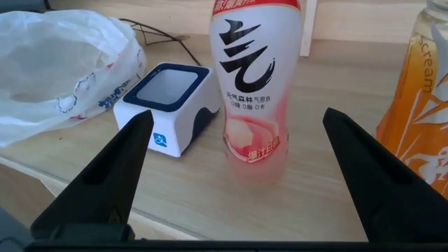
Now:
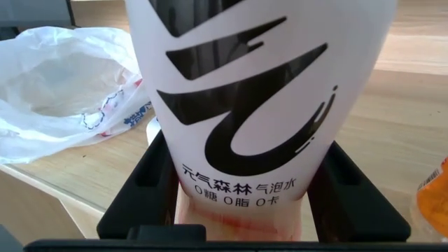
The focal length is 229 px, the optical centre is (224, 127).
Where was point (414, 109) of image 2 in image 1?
[380, 79]
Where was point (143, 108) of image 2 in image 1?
[118, 90]
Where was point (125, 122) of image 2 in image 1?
[100, 104]
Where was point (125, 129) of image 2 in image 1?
[100, 112]
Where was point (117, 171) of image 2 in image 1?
[91, 151]
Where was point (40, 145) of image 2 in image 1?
[16, 130]
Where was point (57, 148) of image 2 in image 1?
[32, 132]
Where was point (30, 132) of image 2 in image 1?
[5, 118]
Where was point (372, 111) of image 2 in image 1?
[339, 83]
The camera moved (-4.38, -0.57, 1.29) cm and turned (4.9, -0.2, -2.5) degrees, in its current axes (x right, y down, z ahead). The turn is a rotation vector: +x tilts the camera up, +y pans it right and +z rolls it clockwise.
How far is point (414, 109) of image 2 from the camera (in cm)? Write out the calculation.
In image 1: (380, 79)
Lens distortion: small
Without the rotation = (380, 79) rotated by (-4.9, 0.2, 2.5) degrees = (381, 106)
Disparity in x = 381 - 414 = -33 px
Pixels from centre = 381 - 224 = 157 px
Depth = (focal length * move right - pixels from centre * move ahead) / disparity = (229 * (-4.38) - 157 * 1.29) / (-33) = (-1003.02 - 202.53) / (-33) = -1205.55 / (-33) = 36.5 cm
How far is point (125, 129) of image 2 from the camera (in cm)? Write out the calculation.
In image 1: (100, 112)
Lens distortion: small
Without the rotation = (100, 112) rotated by (-4.9, 0.2, 2.5) degrees = (102, 126)
Disparity in x = 102 - 125 = -23 px
Pixels from centre = 102 - 224 = -122 px
Depth = (focal length * move right - pixels from centre * move ahead) / disparity = (229 * (-4.38) - (-122) * 1.29) / (-23) = (-1003.02 - (-157.38)) / (-23) = -845.64 / (-23) = 36.8 cm
